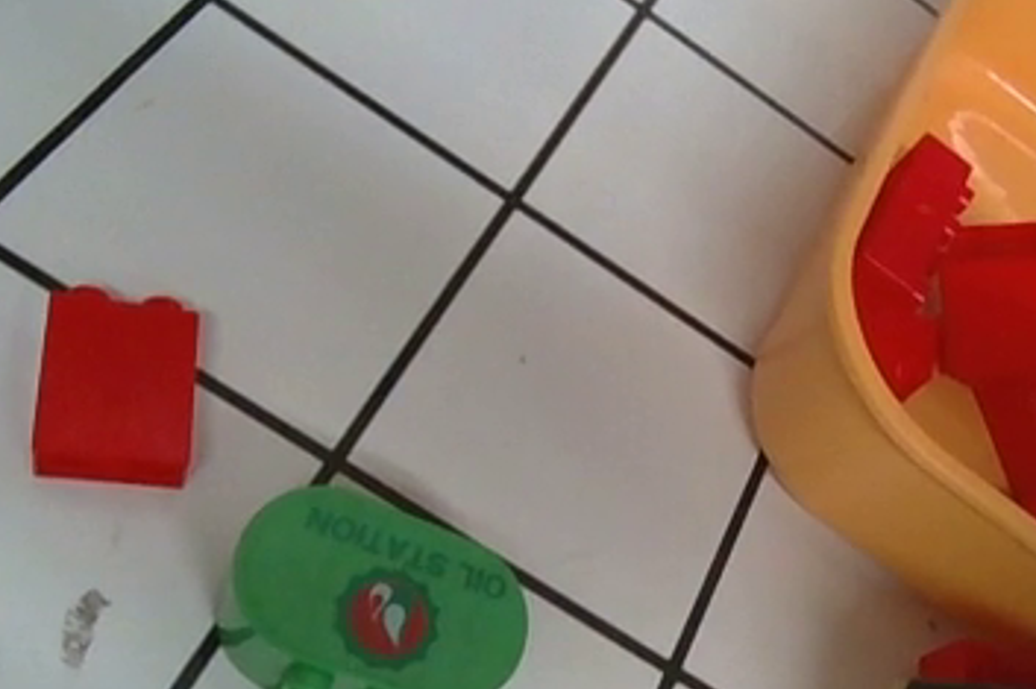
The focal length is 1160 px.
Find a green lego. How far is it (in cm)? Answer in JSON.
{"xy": [371, 617], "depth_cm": 23.7}
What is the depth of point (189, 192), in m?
0.29
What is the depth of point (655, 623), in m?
0.30
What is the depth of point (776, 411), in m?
0.32
